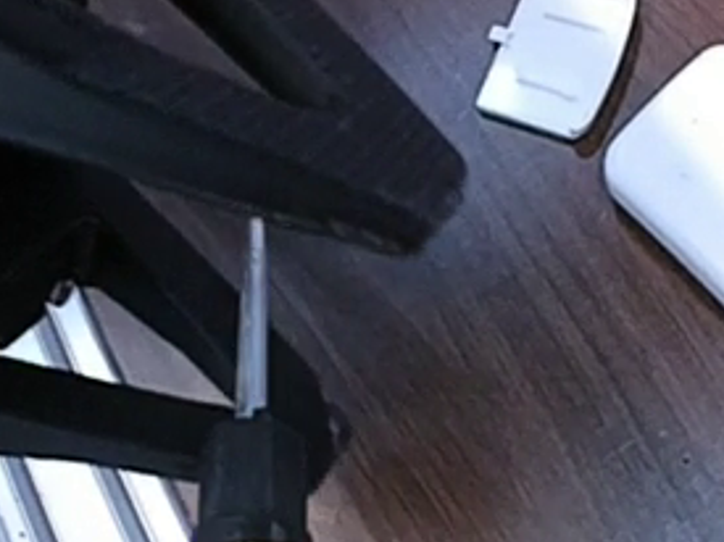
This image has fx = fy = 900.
Q: Which is nearest the camera out of pixel 1,93 and pixel 196,282?
A: pixel 1,93
Q: closer to camera: pixel 25,293 or pixel 125,488?
A: pixel 25,293
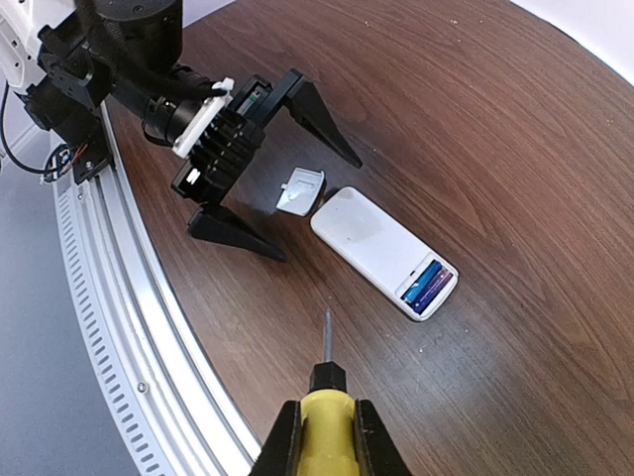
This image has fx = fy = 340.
Q: Which is nearest the camera out of pixel 280,35 and pixel 562,333?
A: pixel 562,333
Q: closer to camera: pixel 399,220 or pixel 122,227?
A: pixel 399,220
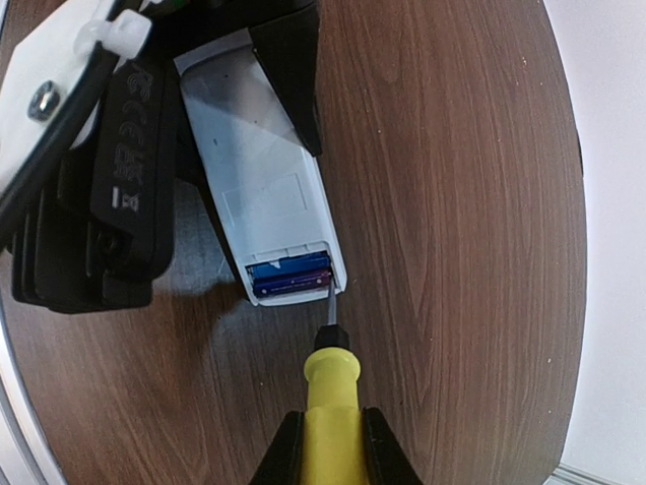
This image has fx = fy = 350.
Q: Which is nearest the camera out of pixel 496,44 and pixel 241,213?
A: pixel 241,213
Q: closer to camera: pixel 469,239 or pixel 572,243?
A: pixel 469,239
